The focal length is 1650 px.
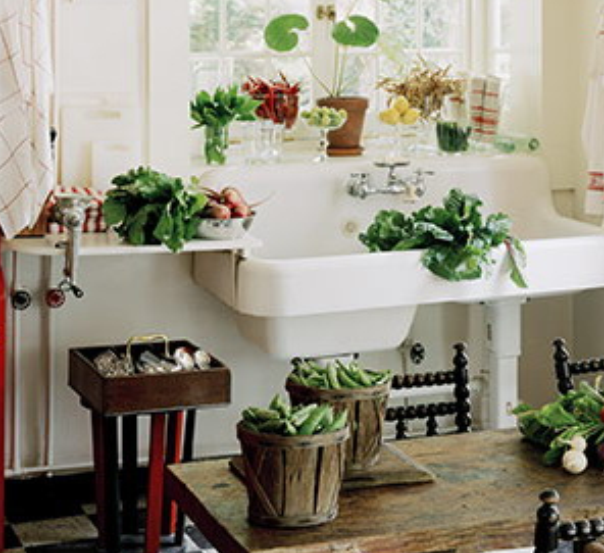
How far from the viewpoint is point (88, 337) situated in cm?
646

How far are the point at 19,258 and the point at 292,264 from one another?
114cm

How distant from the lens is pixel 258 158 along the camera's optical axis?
21.7ft

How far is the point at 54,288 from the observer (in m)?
6.10

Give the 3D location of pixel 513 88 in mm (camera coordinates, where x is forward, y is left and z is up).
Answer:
(7281, -933, 829)

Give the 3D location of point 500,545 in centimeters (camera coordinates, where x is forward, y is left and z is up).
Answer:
(327, -40, -54)

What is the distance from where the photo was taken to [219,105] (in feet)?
21.1

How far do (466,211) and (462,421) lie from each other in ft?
6.36

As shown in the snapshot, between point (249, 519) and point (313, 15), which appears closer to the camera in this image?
point (249, 519)

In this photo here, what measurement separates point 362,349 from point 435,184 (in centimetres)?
94

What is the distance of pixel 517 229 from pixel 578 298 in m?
0.47

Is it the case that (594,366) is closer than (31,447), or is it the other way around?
(594,366)

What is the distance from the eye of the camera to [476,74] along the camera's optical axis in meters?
7.37

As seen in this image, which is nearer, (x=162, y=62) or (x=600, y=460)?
(x=600, y=460)

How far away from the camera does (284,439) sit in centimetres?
312

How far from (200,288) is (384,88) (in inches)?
49.1

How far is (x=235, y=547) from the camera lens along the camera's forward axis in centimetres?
312

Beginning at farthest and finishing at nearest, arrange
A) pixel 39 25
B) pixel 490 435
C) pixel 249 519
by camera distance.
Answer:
pixel 39 25, pixel 490 435, pixel 249 519

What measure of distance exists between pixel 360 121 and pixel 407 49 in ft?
1.76

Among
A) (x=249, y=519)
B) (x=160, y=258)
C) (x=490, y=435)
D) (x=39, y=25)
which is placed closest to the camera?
(x=249, y=519)

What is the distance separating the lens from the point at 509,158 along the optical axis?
274 inches

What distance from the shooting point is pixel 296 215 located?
6.59m

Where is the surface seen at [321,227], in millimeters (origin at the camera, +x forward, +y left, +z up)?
(6634, -78, 197)
